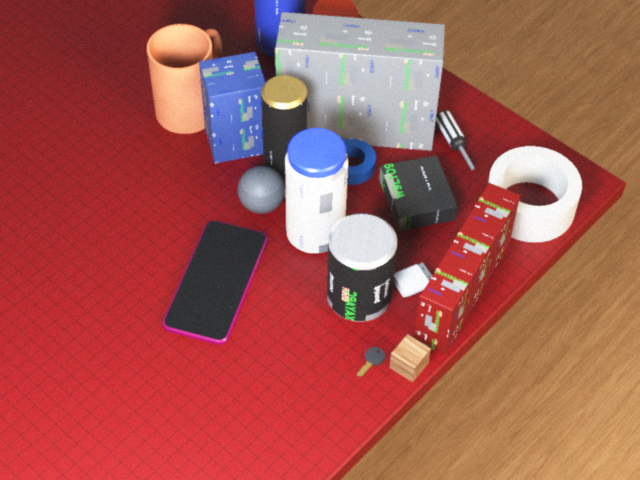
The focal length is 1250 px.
- Euclidean distance the key @ (372, 359) to the screwdriver @ (453, 134): 0.3 meters
- depth of the screwdriver @ (453, 134): 1.6 meters
- distance between the can @ (361, 267) and the point at (331, 15): 0.4 meters
- the box @ (466, 268) ↔ the point at (445, 113) distance: 0.3 meters
- depth to the can @ (361, 267): 1.3 meters
- range the point at (167, 392) to the point at (368, 180): 0.4 meters
